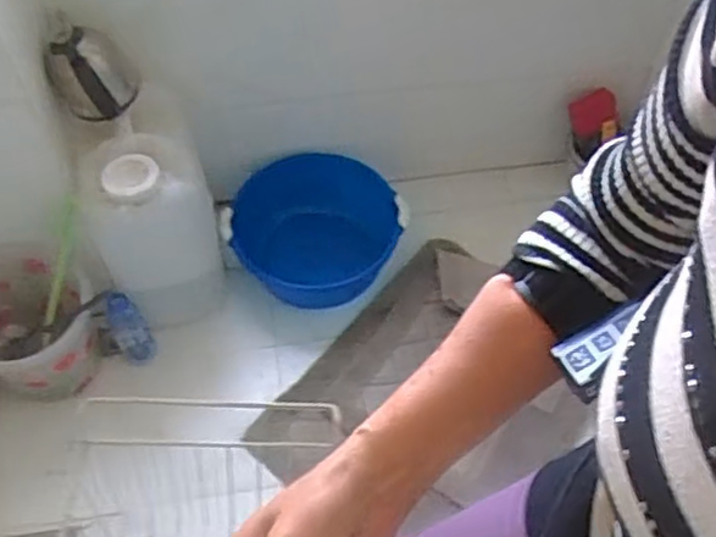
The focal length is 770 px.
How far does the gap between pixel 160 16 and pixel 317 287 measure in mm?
607

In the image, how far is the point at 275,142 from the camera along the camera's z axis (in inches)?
66.65

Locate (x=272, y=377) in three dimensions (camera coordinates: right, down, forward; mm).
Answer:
(-175, 224, 1579)

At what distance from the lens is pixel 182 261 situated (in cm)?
144.7

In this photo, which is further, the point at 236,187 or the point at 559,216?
the point at 236,187

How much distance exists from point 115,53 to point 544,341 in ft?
3.870

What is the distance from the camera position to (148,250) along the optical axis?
1390 mm

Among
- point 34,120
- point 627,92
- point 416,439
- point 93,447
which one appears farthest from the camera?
point 627,92

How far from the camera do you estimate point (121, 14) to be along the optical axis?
1.360m

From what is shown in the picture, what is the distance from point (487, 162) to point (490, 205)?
11.0cm

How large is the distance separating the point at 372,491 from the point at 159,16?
3.787 feet

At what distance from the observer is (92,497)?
1427 mm

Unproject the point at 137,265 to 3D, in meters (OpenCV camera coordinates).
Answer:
(-0.404, -0.006, 1.414)

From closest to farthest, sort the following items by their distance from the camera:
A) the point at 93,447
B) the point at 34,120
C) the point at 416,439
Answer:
1. the point at 416,439
2. the point at 34,120
3. the point at 93,447

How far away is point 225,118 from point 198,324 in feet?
1.411

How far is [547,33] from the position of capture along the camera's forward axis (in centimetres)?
165.8

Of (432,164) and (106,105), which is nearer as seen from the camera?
(106,105)

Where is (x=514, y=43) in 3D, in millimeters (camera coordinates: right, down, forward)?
(338, -487, 1655)

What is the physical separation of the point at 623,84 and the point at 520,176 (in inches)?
12.19

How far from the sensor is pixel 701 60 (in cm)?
30.0

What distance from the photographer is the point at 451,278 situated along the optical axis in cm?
163.7

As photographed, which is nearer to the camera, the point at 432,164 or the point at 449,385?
the point at 449,385

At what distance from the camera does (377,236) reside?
1711 millimetres
